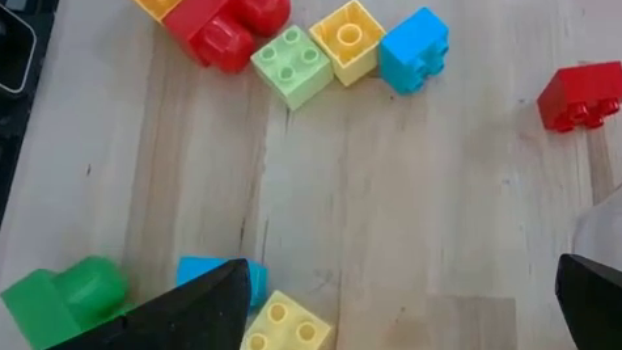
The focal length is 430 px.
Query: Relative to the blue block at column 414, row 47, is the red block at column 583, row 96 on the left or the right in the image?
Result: Right.
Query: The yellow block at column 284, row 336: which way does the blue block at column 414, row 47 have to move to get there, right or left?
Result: Left.
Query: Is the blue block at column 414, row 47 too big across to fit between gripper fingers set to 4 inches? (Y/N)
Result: N.
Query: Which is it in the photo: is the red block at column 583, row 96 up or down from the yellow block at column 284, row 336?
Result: Up.
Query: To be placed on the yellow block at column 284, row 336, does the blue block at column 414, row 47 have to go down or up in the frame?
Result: Down.
